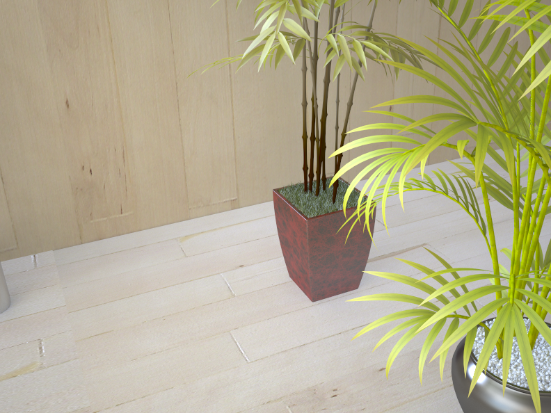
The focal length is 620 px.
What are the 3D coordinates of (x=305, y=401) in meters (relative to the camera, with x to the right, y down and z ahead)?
(0.06, 0.41, 1.33)

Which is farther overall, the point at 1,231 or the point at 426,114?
the point at 426,114

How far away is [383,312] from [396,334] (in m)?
0.09

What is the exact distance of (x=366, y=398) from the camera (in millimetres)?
1333

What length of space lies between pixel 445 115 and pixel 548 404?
0.61 metres

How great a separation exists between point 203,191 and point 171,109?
0.31 m

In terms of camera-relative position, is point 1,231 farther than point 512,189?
Yes

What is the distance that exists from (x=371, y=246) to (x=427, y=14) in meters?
0.89

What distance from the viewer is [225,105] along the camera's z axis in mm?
1982

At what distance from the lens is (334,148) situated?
223 cm

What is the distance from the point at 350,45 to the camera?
2.09m

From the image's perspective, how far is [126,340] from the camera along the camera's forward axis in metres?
1.52

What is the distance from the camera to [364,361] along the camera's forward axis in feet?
4.71

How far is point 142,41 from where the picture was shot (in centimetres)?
179

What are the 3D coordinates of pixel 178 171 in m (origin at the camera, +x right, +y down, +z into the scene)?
(-0.32, -0.12, 2.00)

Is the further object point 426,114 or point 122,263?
point 426,114

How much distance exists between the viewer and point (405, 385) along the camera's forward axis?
136cm

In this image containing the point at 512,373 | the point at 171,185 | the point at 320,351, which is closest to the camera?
the point at 512,373

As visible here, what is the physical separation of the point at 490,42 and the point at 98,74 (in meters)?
1.48

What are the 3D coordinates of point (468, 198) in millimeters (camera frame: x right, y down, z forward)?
(675, -29, 2170)

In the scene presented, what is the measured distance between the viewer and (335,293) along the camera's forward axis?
1665mm

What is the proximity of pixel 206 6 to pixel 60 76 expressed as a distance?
48cm

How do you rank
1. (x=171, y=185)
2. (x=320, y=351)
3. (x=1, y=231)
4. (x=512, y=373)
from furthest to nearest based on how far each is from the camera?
(x=171, y=185) → (x=1, y=231) → (x=320, y=351) → (x=512, y=373)
